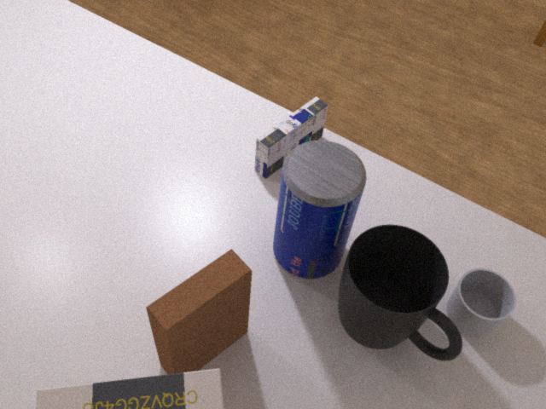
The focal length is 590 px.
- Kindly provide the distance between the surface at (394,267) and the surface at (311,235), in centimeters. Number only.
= 9.3
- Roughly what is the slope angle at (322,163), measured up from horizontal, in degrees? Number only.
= 0
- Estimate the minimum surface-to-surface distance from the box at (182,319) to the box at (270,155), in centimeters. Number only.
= 15.2
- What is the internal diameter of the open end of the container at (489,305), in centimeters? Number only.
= 4.5
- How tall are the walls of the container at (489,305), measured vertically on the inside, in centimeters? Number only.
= 3.5
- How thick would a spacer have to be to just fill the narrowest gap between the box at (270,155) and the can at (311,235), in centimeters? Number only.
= 5.8
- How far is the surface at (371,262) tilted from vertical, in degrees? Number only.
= 6
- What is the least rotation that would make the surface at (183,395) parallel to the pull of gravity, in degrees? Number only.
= 90
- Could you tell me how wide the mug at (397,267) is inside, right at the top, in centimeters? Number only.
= 7.7
